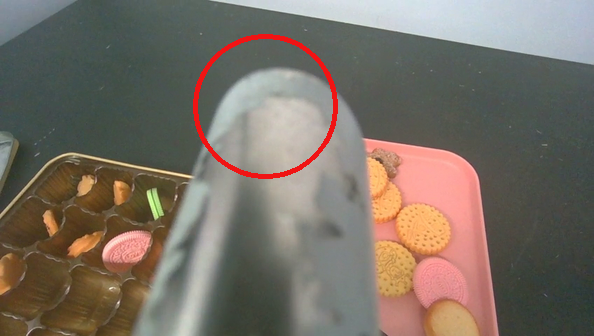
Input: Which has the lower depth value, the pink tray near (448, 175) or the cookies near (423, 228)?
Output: The cookies.
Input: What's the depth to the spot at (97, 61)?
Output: Approx. 18.6 in.
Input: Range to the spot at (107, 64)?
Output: Approx. 18.3 in.
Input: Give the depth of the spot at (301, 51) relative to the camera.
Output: Approx. 18.0 in.
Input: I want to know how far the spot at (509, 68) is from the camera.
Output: Approx. 16.2 in.
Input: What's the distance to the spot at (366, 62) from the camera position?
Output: Approx. 17.2 in.
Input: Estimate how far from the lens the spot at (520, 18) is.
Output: Approx. 16.6 in.
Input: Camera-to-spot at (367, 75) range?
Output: Approx. 16.4 in.
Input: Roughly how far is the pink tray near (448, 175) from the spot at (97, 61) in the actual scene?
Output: Approx. 20.6 in.
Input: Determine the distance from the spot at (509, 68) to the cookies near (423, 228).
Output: Approx. 11.8 in.
